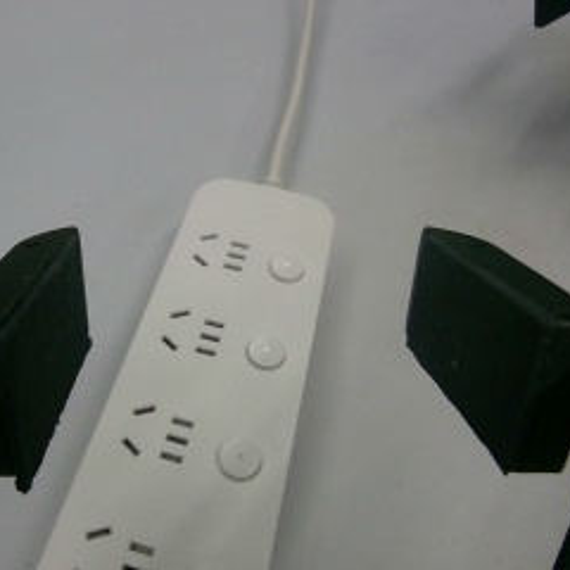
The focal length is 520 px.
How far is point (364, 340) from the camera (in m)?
0.239
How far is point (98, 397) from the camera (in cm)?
22.0
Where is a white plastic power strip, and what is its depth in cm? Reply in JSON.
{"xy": [176, 490], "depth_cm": 17.0}
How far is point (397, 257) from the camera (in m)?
0.268
